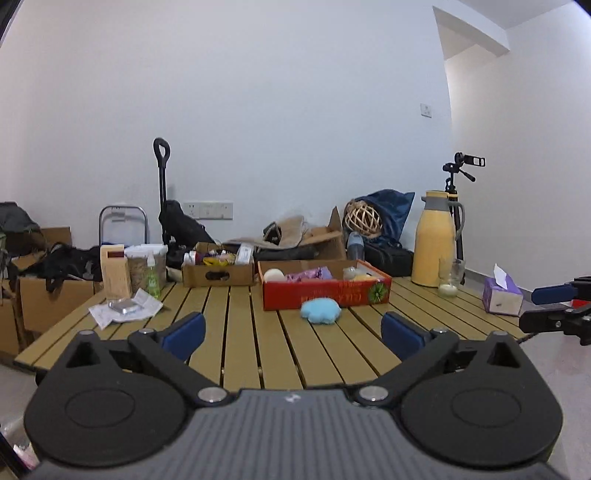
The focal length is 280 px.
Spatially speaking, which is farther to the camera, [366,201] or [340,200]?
[340,200]

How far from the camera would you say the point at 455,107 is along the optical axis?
95.92 inches

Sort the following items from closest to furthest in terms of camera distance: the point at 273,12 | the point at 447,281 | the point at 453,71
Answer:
the point at 447,281 → the point at 273,12 → the point at 453,71

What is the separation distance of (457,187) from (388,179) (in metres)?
1.648

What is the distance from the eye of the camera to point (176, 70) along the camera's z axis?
3.838 ft

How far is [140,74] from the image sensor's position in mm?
1126

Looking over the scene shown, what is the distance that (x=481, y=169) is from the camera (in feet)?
7.301

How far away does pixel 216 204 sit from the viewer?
133.5 centimetres

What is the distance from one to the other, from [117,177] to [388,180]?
149.2cm

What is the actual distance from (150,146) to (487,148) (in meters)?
2.839

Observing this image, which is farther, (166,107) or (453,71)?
(453,71)

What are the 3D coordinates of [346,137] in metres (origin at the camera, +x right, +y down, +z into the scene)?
(0.283, -0.594, 1.400)

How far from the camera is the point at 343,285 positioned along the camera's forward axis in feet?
2.101

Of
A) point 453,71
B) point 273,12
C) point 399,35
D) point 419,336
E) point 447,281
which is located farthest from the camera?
point 453,71

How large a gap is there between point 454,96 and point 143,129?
3.108m

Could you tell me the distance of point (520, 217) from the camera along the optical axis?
182.7cm

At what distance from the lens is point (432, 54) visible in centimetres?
140.5

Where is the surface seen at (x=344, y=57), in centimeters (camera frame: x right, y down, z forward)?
(29.7, -110.6, 132.3)

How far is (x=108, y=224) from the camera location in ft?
4.025

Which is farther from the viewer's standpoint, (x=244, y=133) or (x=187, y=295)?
(x=244, y=133)

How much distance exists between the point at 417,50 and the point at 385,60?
0.327 m

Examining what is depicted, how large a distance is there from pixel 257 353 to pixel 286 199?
3.406 ft

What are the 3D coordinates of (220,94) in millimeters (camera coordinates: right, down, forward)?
(-382, -790, 1245)
